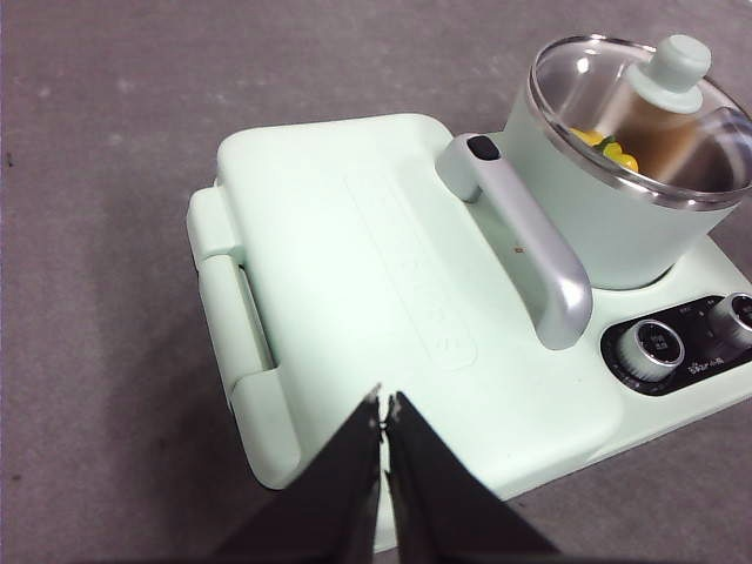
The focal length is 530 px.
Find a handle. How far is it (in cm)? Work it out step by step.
Location: (471, 165)
Opposite edges: (459, 136), (581, 335)
Size in pixels = √((581 − 459)² + (335 − 136)²) = 233 px
Actual size ≈ 13.6 cm
Depth = focal length × actual size ÷ size in pixels = 530 × 13.6 ÷ 233 = 30.9 cm
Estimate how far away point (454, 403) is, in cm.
25.5
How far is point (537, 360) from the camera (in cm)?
27.8
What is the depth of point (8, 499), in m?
0.28
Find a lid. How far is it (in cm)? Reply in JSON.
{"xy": [693, 155], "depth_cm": 36.3}
